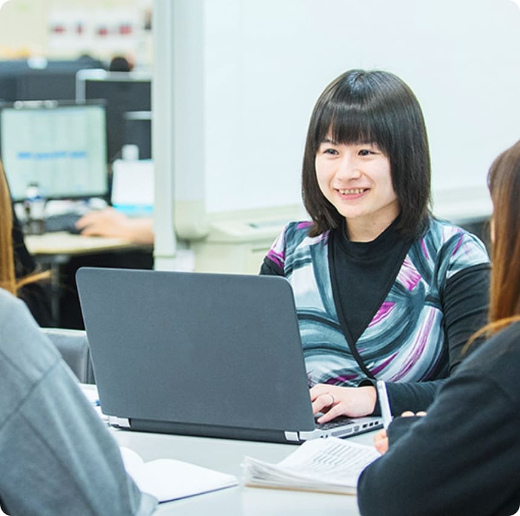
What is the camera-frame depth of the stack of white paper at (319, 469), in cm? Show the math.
Edges: (244, 458), (366, 466)
Real size across the view ≈ 17.5 cm
Apparent size = √((366 - 244)² + (466 - 458)²) = 122 px
Focal length ≈ 1880 px
Distance from the camera = focal length × real size / apparent size = 1880 × 17.5 / 122 = 269.7 cm
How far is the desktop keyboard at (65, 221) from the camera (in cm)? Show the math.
Edges: (44, 228), (80, 230)
Real size across the view ≈ 15.9 cm
Apparent size = √((80 - 44)² + (230 - 228)²) = 36 px
Distance from the camera = focal length × real size / apparent size = 1880 × 15.9 / 36 = 830.3 cm
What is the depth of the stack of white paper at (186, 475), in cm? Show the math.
Edges: (121, 455), (238, 483)
Real size across the view ≈ 17.2 cm
Apparent size = √((238 - 121)² + (483 - 455)²) = 120 px
Distance from the camera = focal length × real size / apparent size = 1880 × 17.2 / 120 = 269.5 cm
